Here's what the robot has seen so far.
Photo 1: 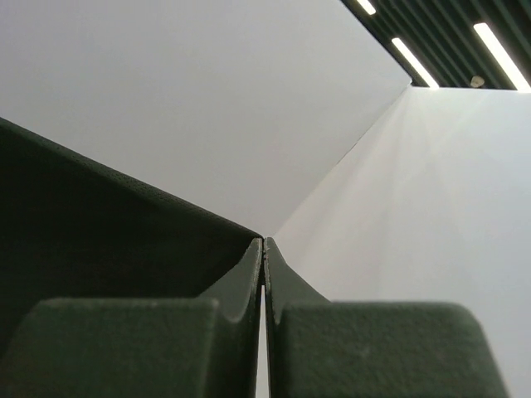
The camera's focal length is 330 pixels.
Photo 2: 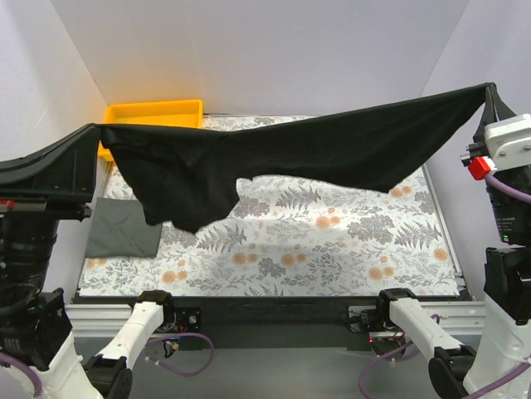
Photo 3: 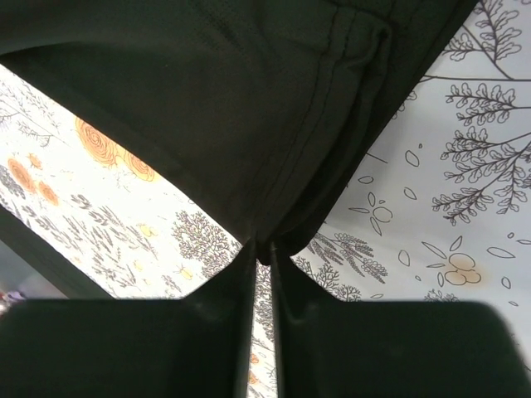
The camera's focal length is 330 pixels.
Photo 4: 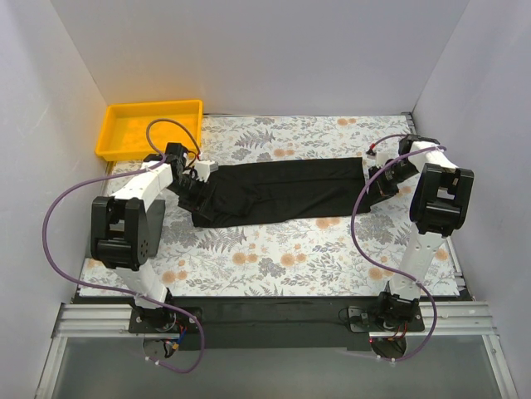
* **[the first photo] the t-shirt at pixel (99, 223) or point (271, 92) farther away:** Point (271, 92)
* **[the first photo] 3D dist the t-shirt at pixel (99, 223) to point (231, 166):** 61.5 centimetres
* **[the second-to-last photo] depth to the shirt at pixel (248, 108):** 14.8 centimetres
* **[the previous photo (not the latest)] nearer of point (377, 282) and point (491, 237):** Point (491, 237)
